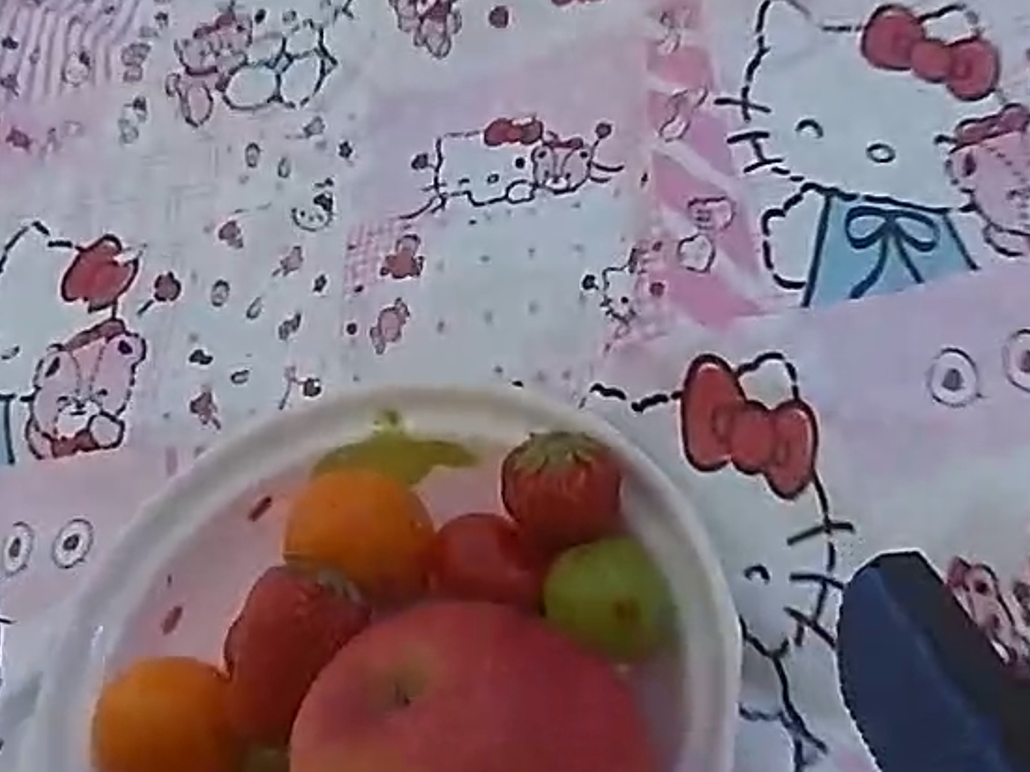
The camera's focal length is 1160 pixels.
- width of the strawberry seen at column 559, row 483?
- approx. 3.2 centimetres
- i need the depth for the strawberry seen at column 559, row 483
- approx. 29.0 centimetres
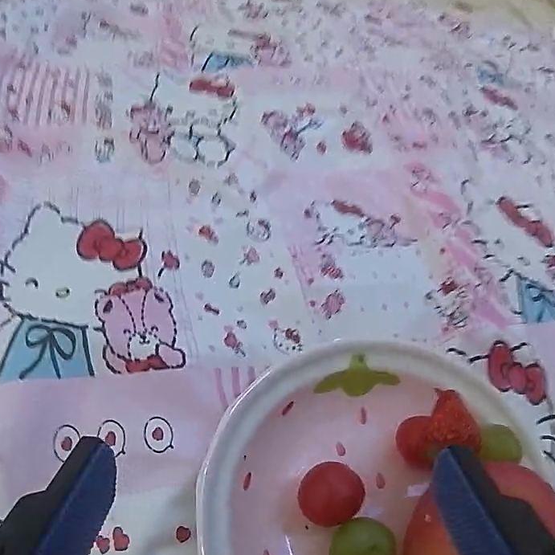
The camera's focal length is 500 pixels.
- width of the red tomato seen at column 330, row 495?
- approx. 3.2 centimetres
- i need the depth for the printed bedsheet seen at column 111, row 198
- approx. 31.5 centimetres
